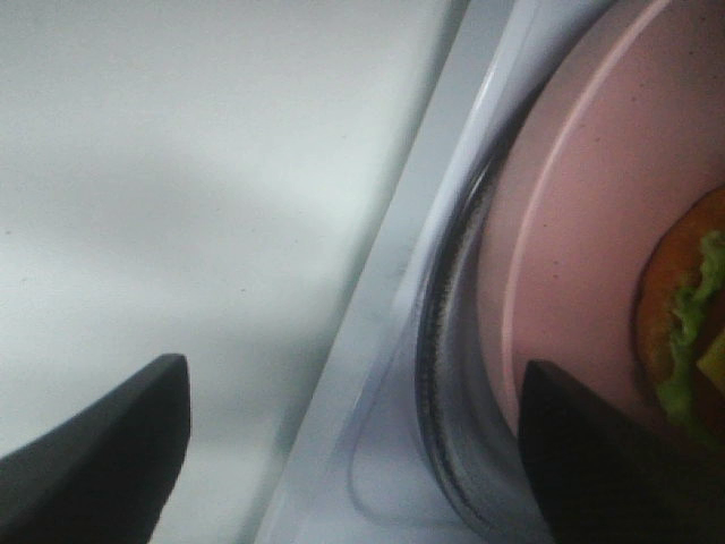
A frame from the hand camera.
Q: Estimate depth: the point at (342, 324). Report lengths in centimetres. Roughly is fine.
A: 22cm
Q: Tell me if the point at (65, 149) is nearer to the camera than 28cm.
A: yep
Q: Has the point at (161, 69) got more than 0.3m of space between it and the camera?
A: nope
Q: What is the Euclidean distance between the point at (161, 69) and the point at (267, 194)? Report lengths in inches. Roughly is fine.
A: 2in
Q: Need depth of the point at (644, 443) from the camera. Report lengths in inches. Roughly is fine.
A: 3in
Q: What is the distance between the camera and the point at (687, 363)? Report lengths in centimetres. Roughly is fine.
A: 20cm
